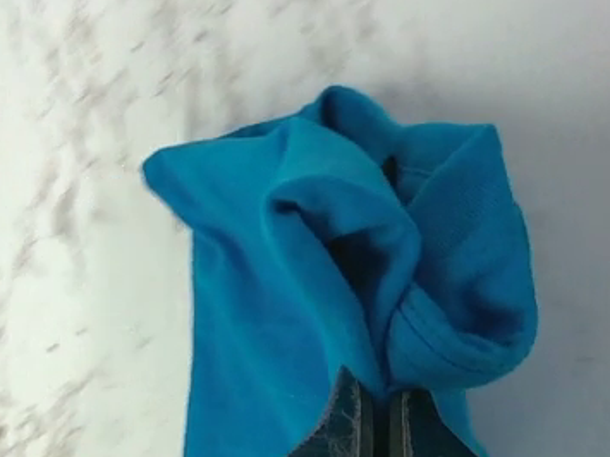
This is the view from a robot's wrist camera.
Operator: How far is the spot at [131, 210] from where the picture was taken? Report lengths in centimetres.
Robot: 36.2 centimetres
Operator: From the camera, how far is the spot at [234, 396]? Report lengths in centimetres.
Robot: 28.4 centimetres
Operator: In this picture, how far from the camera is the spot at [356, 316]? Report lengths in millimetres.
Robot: 136 millimetres
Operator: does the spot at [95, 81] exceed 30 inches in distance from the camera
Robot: nope
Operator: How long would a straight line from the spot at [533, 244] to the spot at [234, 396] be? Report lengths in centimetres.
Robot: 14.1 centimetres
